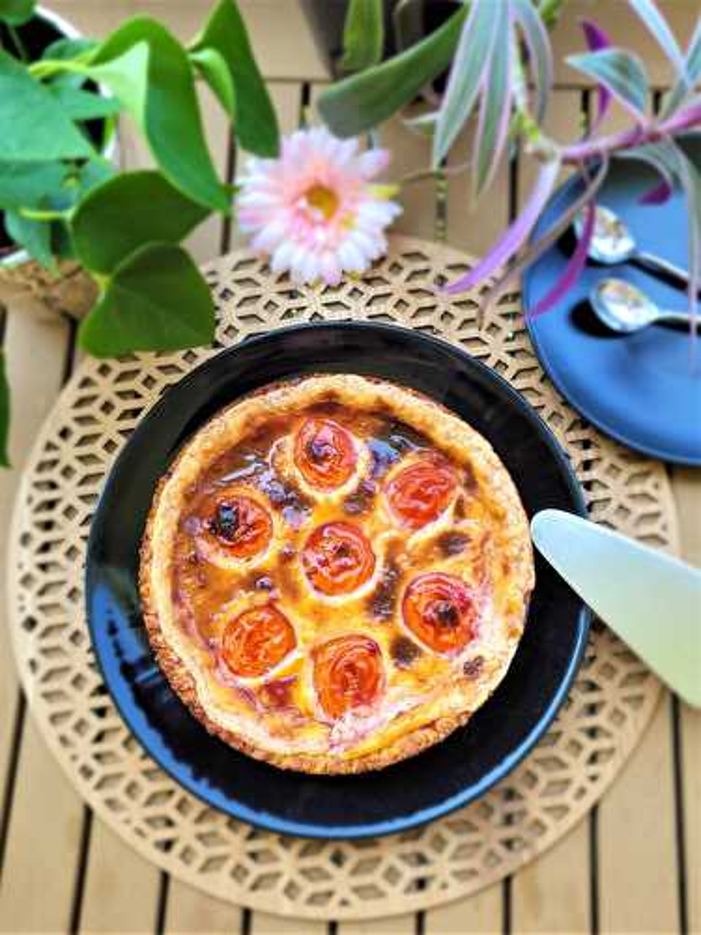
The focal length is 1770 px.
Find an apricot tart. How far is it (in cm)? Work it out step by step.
Location: (335, 573)
Edges: (257, 756), (414, 393)
Size in the image = √((414 − 257)² + (756 − 393)²) = 395 px
Actual size ≈ 22.3 cm
Depth = focal length × actual size / size in the image = 1770 × 22.3 / 395 = 99.9 cm
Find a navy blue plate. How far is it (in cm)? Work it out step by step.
Location: (400, 780)
Edges: (333, 324), (337, 836)
Size in the image = √((337 − 333)² + (836 − 324)²) = 512 px
Actual size ≈ 28.7 cm
Depth = focal length × actual size / size in the image = 1770 × 28.7 / 512 = 99.2 cm
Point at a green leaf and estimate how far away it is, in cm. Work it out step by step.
Location: (163, 105)
Edges: (124, 25), (217, 210)
Size in the image = √((217 − 124)² + (210 − 25)²) = 207 px
Actual size ≈ 9.4 cm
Depth = focal length × actual size / size in the image = 1770 × 9.4 / 207 = 80.4 cm
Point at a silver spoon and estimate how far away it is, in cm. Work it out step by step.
Location: (623, 245)
Edges: (574, 219), (686, 283)
Size in the image = √((686 − 574)² + (283 − 219)²) = 129 px
Actual size ≈ 7.6 cm
Depth = focal length × actual size / size in the image = 1770 × 7.6 / 129 = 104.3 cm
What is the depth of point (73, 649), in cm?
102.3
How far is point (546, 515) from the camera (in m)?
0.983
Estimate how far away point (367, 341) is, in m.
1.024
